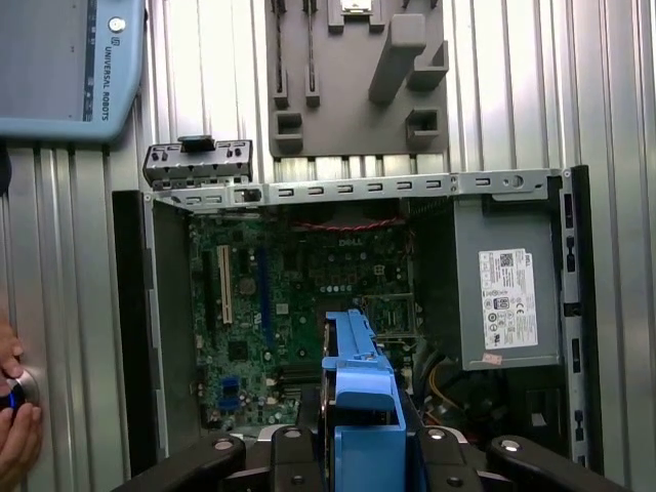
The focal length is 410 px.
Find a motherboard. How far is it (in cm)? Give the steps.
Location: (287, 297)
Edges: (194, 323), (417, 314)
Size in pixels = √((417 − 194)² + (323 − 314)²) = 223 px
True size ≈ 24.8 cm
Depth = focal length × true size ÷ size in pixels = 410 × 24.8 ÷ 223 = 45.6 cm
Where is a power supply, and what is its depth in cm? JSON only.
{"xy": [502, 297], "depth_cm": 31.9}
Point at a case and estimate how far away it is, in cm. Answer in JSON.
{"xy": [133, 308], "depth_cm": 29.8}
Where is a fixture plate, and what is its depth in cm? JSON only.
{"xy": [349, 72], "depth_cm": 46.4}
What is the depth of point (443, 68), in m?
0.432
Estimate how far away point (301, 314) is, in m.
0.457
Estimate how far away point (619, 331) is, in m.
0.480
